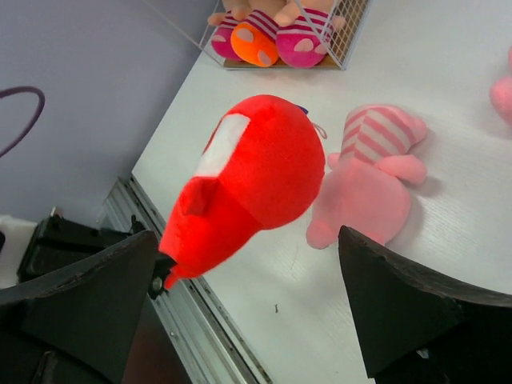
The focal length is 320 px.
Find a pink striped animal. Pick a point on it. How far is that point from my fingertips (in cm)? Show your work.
Where the fingertips would meet: at (246, 235), depth ≈ 14.9 cm
Pink striped animal: at (363, 196), depth ≈ 35.5 cm
Ahead = object depth − fingertip depth = 35.5 − 14.9 = 20.6 cm
Right of the fingertips ≈ 12.4 cm
Down from the fingertips ≈ -1.7 cm
Distance = √(ahead² + right² + down²) = √(20.6² + 12.4² + (-1.7)²) = 24.1 cm
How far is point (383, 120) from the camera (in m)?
0.363
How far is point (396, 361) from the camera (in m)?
0.087
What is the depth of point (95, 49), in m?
0.682
